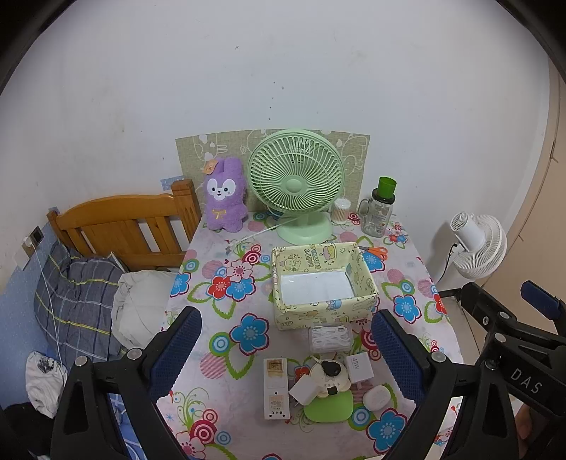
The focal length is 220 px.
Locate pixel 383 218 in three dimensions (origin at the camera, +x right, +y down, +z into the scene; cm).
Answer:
(28.9, -8.7, 59.3)

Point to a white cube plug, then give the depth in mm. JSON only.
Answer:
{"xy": [304, 389], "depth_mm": 313}

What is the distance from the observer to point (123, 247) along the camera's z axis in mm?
794

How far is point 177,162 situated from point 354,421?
82.2 centimetres

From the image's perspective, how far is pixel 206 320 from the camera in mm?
447

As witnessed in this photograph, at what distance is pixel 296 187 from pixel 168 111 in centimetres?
46.4

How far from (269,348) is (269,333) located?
3.6cm

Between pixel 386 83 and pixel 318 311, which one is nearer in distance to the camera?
pixel 318 311

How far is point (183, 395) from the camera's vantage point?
0.316 metres

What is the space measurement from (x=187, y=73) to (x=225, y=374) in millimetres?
744

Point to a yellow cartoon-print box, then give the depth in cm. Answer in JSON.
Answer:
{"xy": [324, 285], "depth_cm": 51.0}

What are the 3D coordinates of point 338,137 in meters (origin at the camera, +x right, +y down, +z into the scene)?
(0.155, -0.328, 0.574)

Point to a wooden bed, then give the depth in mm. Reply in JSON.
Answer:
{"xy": [120, 226], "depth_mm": 716}

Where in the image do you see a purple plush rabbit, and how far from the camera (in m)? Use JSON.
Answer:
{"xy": [225, 195], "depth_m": 0.600}

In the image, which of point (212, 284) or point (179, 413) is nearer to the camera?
point (179, 413)

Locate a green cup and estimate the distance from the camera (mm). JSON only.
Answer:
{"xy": [387, 187], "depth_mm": 537}

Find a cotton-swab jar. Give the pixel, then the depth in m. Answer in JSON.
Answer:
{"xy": [341, 211], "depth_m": 0.659}

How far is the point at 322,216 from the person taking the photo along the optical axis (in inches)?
27.05

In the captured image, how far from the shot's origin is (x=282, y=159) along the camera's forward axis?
406 millimetres

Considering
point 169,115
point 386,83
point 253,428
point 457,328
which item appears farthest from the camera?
point 457,328

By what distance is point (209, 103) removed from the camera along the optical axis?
48.7 cm

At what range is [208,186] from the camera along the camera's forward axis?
0.602 meters

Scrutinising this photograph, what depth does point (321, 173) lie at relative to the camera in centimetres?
41.9
